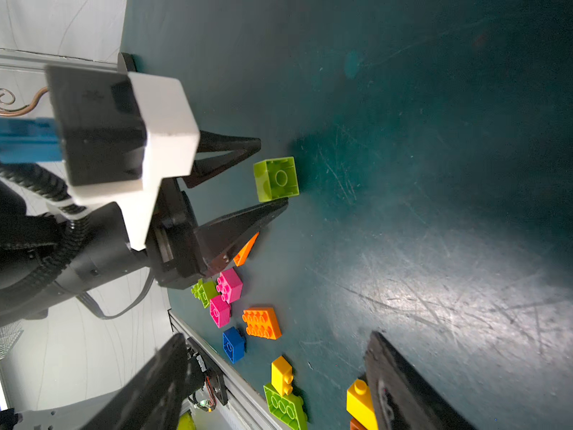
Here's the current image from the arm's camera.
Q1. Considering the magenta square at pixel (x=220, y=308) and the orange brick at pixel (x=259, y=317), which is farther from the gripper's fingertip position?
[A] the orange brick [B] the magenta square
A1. B

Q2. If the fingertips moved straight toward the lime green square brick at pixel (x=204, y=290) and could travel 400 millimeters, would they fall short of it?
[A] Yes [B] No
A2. B

